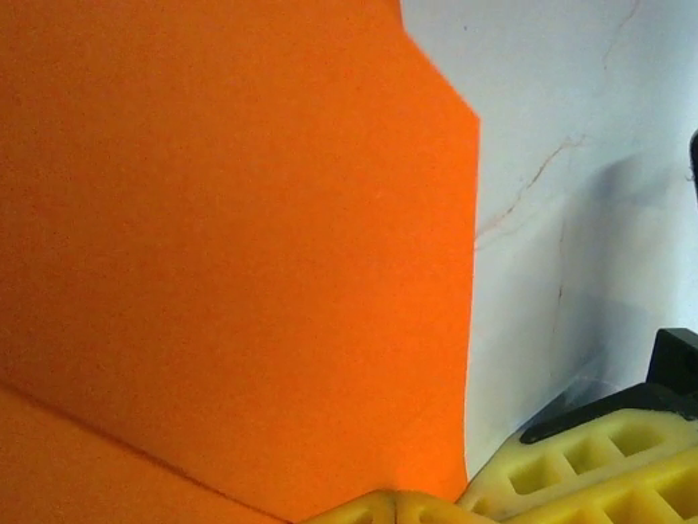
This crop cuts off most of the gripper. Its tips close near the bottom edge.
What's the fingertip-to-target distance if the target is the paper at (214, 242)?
Close to 6.1 cm.
